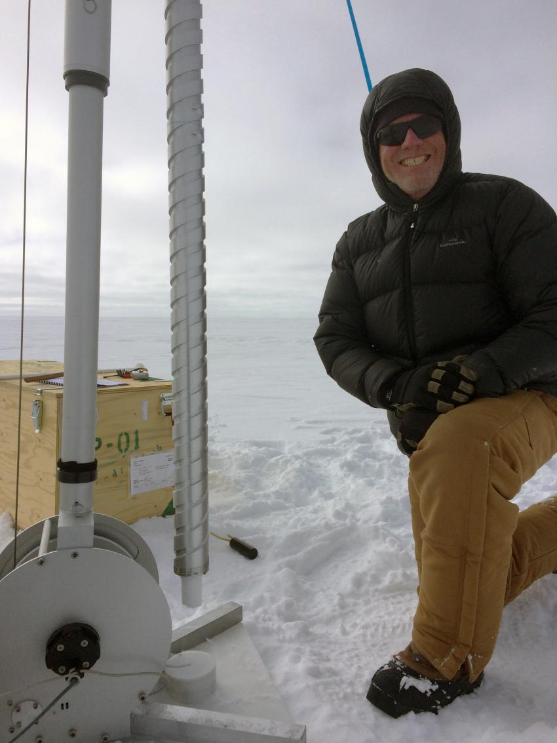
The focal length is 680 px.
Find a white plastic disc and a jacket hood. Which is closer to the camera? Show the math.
White plastic disc: pixel (191, 675), depth ≈ 134.1 cm
Jacket hood: pixel (450, 128), depth ≈ 168.6 cm
Depths: 134.1 < 168.6
Answer: white plastic disc
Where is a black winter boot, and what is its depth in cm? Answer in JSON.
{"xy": [416, 686], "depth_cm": 137.7}
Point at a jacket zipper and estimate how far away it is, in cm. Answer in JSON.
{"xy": [408, 286], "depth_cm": 167.6}
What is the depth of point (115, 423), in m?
2.288
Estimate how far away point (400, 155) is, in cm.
168.6
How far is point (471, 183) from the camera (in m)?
1.661
